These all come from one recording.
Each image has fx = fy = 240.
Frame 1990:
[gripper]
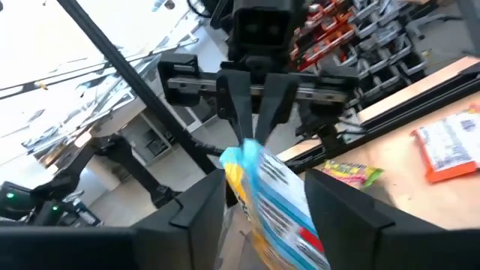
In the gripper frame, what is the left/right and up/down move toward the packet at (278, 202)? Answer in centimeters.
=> Approximately 1.1 centimetres to the right and 3.2 centimetres down.
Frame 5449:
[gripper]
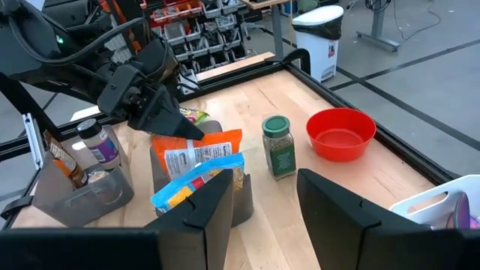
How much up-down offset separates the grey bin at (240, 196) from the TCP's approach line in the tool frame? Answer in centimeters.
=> Roughly 14.7 centimetres down.
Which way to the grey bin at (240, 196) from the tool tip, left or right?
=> Confirmed: left.
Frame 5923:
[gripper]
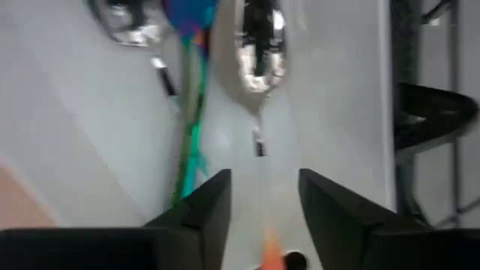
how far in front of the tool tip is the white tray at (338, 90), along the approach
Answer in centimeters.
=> The white tray at (338, 90): 7.0 centimetres.
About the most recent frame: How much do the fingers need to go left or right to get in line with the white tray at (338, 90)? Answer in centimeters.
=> Just about 5.5 centimetres to the right.
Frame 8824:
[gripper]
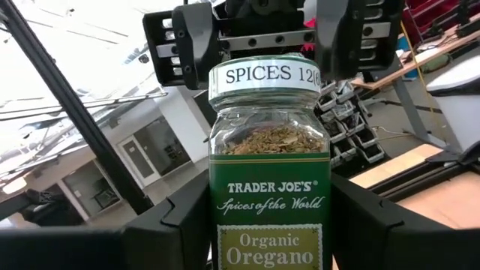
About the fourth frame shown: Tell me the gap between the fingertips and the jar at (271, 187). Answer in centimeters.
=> 3.1 centimetres away.
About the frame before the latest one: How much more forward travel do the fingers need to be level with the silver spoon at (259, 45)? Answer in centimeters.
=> It's 4.4 centimetres.
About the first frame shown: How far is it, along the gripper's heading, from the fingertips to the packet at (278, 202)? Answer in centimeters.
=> 2.6 centimetres or so.
